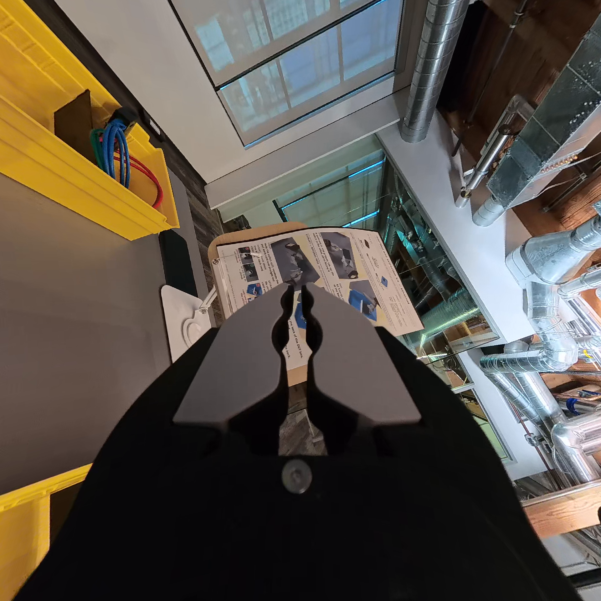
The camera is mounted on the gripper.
<question>Given the spot at (263, 112) and the spot at (199, 179), return the one farther from the camera.</question>
<answer>The spot at (199, 179).</answer>
<question>Given the spot at (284, 446) and the spot at (585, 318), return the one farther from the camera.</question>
<answer>The spot at (284, 446).</answer>
<question>Given the spot at (563, 544) and the spot at (316, 338), return the one farther from the camera.</question>
<answer>The spot at (563, 544).</answer>
<question>What's the depth of the spot at (554, 235) in this frame? Report lengths in feet.</question>
<answer>Approximately 6.7 feet.</answer>
<question>In three-dimensional space, how far apart are the spot at (199, 179) and the spot at (284, 446)? Report lengths in feet.</question>
<answer>Approximately 11.5 feet.</answer>
